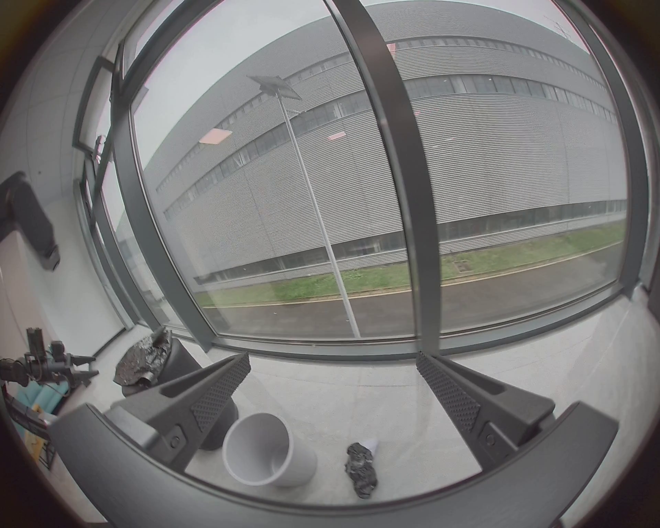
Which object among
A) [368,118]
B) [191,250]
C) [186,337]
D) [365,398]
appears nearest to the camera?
[368,118]

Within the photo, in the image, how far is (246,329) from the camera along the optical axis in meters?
1.03

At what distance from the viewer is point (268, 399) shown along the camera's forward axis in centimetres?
68.5

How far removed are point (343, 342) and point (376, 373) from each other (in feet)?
0.76

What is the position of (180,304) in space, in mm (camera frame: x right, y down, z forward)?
(-1038, 269, 995)

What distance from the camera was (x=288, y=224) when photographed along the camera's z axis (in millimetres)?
641

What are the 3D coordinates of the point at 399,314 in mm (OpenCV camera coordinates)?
(290, 202, 695)

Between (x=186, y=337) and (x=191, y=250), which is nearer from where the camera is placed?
(x=191, y=250)

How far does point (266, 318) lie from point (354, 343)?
19.33 inches

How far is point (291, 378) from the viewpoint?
78.0 centimetres

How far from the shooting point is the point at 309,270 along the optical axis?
2.312ft

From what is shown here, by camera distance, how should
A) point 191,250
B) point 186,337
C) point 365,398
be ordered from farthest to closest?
1. point 186,337
2. point 191,250
3. point 365,398

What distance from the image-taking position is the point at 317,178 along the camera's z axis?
546mm

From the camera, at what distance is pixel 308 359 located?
86.3 cm

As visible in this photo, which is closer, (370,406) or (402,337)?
(370,406)

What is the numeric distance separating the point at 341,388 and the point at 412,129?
909mm

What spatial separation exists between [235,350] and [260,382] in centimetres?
39.0

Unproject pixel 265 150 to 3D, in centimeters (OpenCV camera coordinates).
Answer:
(-22.8, -40.9, 54.1)

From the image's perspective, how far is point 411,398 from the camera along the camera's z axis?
535 millimetres

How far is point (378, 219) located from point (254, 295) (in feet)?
2.28

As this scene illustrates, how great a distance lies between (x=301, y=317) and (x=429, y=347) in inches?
22.59

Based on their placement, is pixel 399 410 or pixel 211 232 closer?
pixel 399 410

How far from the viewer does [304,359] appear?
873mm
